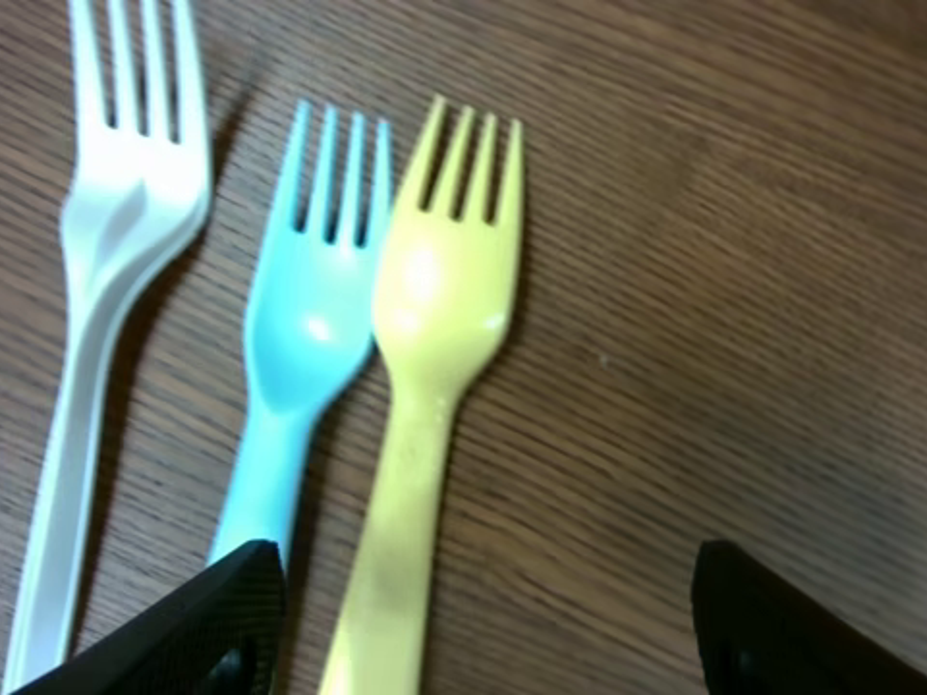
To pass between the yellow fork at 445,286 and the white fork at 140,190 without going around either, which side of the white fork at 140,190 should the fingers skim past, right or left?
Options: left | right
right
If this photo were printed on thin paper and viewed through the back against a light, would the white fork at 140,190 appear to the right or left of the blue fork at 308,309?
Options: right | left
right
